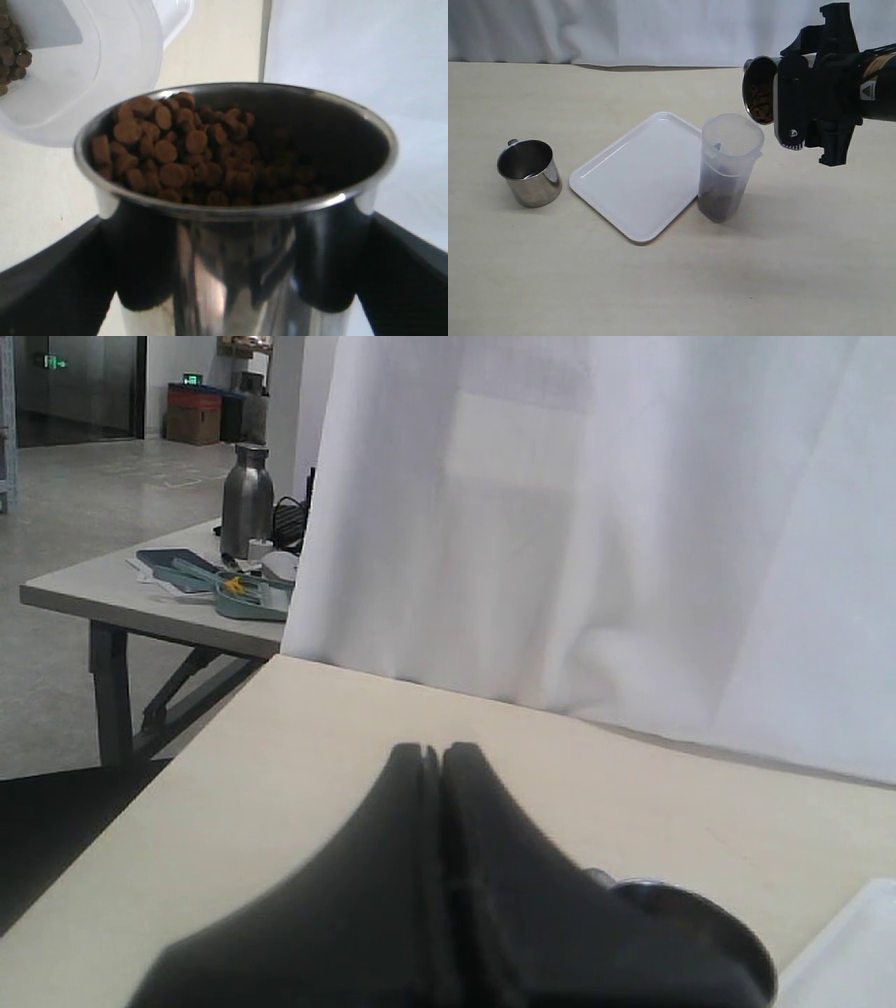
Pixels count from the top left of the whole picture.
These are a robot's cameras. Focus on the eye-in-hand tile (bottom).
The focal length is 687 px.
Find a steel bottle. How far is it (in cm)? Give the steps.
Position in the image: (245, 502)
Opposite edges: (223, 502), (274, 506)
Span in the image = sqrt((274 - 223)^2 + (506 - 502)^2) = 51 px
True span ≈ 8.4 cm
Depth = focal length * true span / span in the image = 687 * 8.4 / 51 = 113.2 cm
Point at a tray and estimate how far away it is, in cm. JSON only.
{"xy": [857, 952], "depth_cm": 44.8}
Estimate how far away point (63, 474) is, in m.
4.10
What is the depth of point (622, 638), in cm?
67.4
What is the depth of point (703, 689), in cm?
66.8
